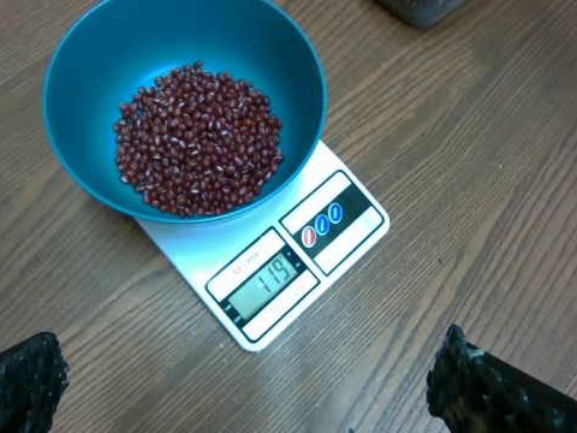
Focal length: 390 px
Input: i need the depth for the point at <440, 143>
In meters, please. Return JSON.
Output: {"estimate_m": 0.361}
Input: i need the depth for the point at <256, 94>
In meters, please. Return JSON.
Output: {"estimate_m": 0.299}
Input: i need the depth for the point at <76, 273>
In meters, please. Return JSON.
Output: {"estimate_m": 0.282}
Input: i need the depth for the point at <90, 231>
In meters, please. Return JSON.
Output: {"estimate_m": 0.293}
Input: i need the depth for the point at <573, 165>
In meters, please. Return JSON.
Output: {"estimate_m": 0.374}
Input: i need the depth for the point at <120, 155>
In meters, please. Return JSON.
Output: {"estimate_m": 0.267}
